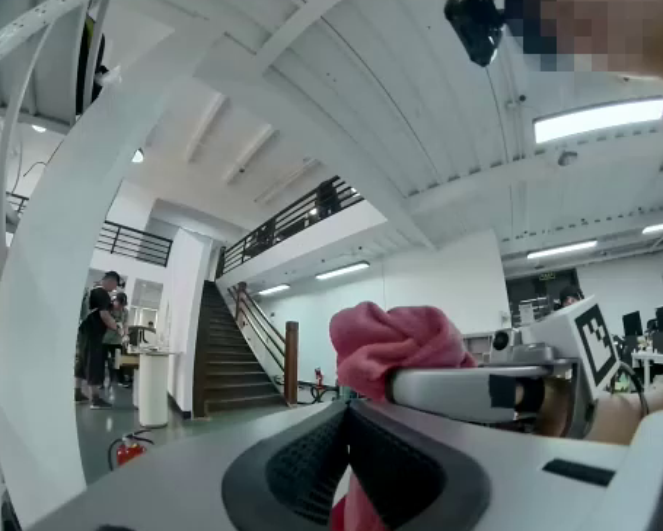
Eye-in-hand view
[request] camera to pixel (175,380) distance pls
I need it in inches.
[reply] Approx. 86.8 in
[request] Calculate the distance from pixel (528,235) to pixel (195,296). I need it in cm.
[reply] Approx. 488.2 cm
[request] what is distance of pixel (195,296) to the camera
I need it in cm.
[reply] Approx. 228.9 cm
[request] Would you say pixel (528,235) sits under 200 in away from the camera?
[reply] Yes
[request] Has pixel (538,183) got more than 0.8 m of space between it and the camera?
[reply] Yes
